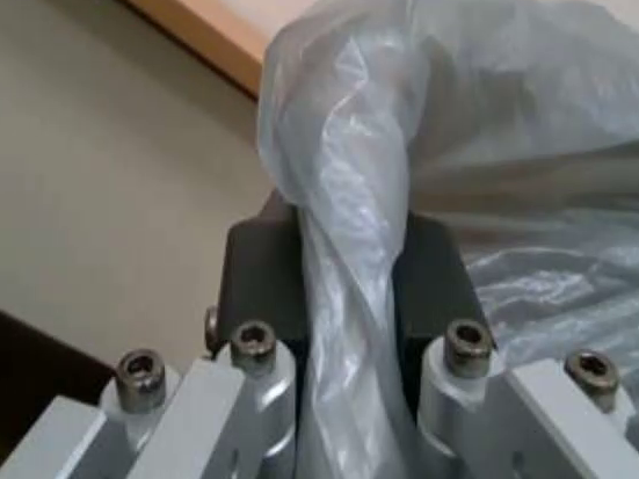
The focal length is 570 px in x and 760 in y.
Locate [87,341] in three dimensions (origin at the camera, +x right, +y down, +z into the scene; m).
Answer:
(-0.128, 0.042, 0.307)

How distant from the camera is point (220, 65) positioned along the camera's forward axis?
26.2 cm

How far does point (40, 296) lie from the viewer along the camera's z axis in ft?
0.958

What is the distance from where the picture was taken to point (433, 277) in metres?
0.119

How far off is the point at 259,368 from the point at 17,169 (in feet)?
0.733

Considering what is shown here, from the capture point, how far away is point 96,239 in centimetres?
29.1

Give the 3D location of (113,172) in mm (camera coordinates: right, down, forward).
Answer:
(-105, -26, 282)

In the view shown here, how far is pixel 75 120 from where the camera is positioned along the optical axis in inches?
10.58

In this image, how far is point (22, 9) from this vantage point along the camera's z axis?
0.247m

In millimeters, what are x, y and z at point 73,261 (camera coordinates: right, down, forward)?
(-130, 9, 291)

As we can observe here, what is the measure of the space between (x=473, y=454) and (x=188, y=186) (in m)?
0.224

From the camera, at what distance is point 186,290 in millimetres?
313

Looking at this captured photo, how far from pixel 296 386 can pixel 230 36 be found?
18.2 cm

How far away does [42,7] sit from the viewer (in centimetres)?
24.8

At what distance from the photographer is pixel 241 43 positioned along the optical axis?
26.2 centimetres
